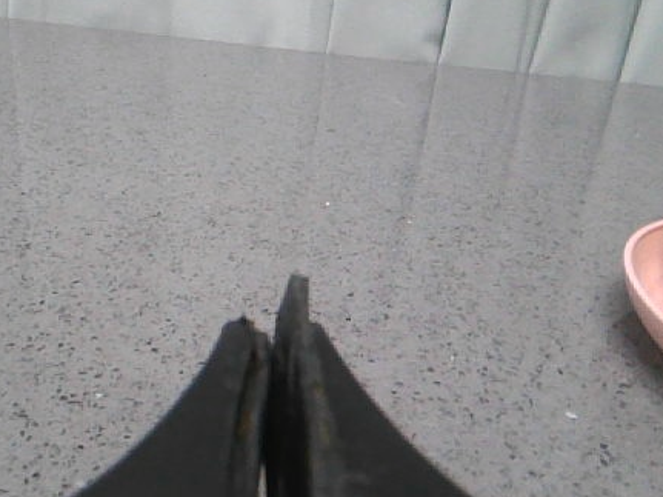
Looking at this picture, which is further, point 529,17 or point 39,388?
point 529,17

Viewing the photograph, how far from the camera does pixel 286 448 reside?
0.328ft

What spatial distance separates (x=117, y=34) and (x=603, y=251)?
1.703 ft

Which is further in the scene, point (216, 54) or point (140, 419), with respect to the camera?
point (216, 54)

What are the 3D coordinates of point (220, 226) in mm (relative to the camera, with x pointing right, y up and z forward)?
(-54, 10, 365)

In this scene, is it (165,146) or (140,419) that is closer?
(140,419)

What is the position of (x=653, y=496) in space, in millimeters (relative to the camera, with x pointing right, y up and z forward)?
(95, -73, 239)

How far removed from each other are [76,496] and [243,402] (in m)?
0.030

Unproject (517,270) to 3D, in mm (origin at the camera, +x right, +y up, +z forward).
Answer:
(87, -10, 365)

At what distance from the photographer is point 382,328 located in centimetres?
30.1

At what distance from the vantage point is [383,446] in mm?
84

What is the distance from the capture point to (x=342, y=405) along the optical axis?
0.092 meters

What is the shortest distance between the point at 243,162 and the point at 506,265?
16.9 centimetres

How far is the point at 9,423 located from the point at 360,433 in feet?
0.573

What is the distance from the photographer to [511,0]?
2.447 feet

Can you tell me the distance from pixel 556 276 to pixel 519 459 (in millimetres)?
140

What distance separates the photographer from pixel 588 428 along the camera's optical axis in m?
0.263

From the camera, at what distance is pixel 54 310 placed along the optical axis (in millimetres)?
282

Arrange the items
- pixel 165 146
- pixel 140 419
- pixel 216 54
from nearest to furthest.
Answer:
pixel 140 419 < pixel 165 146 < pixel 216 54

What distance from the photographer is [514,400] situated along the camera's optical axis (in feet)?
0.892

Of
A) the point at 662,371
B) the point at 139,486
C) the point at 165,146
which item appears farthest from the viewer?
the point at 165,146

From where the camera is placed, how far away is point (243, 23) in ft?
2.428

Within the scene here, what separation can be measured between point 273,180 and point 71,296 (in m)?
0.162
